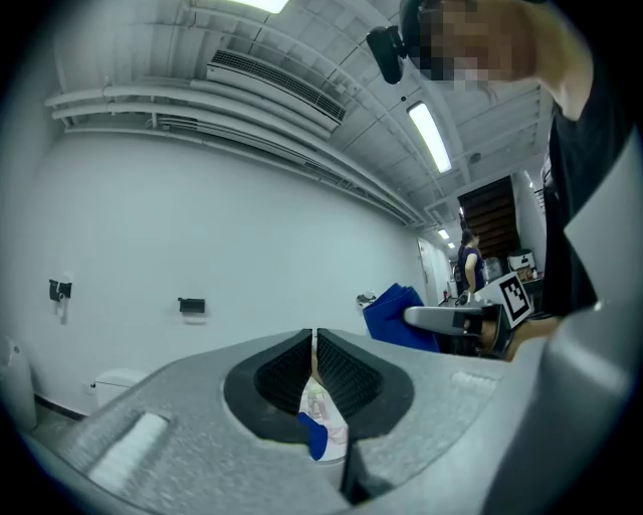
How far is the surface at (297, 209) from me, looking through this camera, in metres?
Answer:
The surface at (297, 209) sits about 1.644 metres away.
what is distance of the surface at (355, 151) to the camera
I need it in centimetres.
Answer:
Maybe 183.3 centimetres.
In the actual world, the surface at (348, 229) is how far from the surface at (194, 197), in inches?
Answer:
It comes to 70.7 inches.
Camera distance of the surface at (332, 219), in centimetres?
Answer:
Depth: 193.3 centimetres.
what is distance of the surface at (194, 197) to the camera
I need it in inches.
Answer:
The depth is 40.3 inches.
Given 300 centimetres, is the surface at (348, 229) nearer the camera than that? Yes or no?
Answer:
yes
